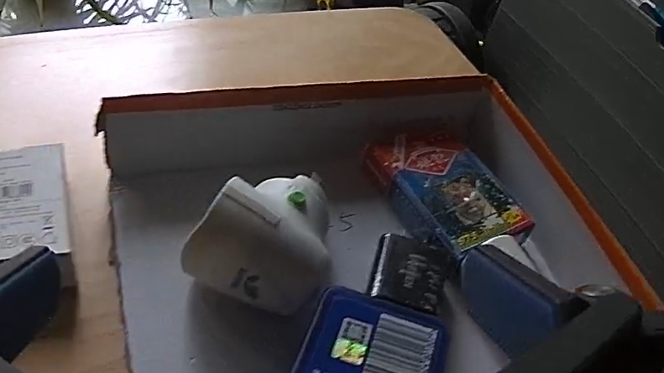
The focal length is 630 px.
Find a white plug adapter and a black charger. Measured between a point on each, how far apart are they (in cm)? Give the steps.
White plug adapter: at (250, 250), depth: about 23.0 cm
Black charger: at (414, 275), depth: about 25.0 cm
Difference across the image: about 6.9 cm
Depth difference = 25.0 - 23.0 = 2.0 cm
Distance = sqrt(difference across the image^2 + depth difference^2) = sqrt(6.9^2 + 2.0^2) = 7.2 cm
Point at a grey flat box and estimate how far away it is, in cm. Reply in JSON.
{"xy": [8, 212], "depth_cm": 25.2}
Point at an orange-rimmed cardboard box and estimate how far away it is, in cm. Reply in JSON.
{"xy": [526, 165], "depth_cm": 30.0}
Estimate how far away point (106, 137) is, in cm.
29.4
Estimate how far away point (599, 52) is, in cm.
71.9
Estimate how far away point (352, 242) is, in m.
0.286
